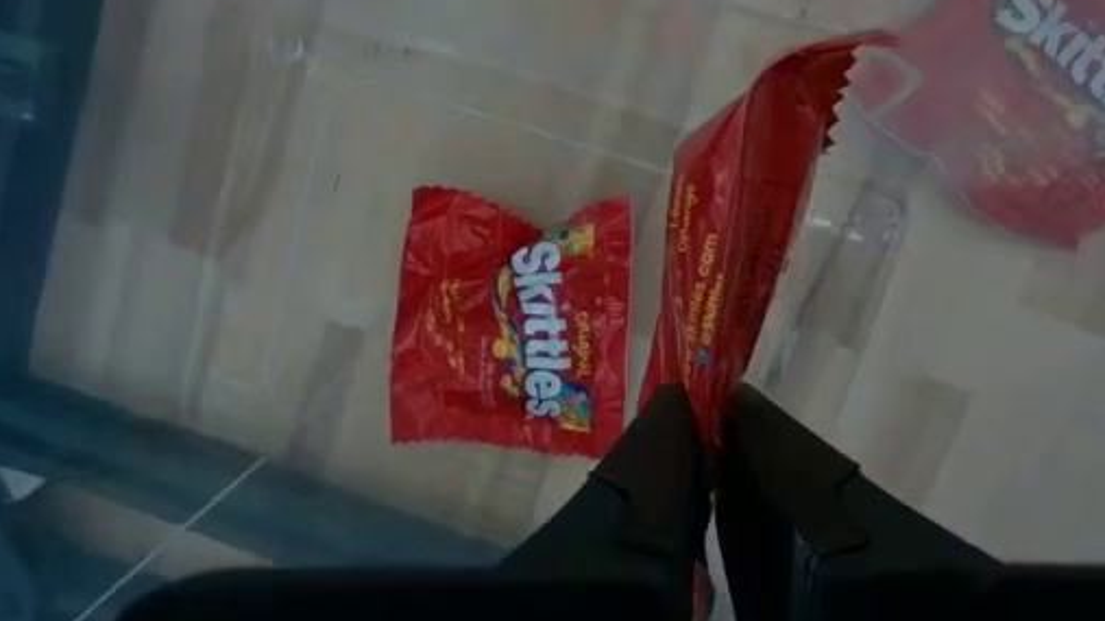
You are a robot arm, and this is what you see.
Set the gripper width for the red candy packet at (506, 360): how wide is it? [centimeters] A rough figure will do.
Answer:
7
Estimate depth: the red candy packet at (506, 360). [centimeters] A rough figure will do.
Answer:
21
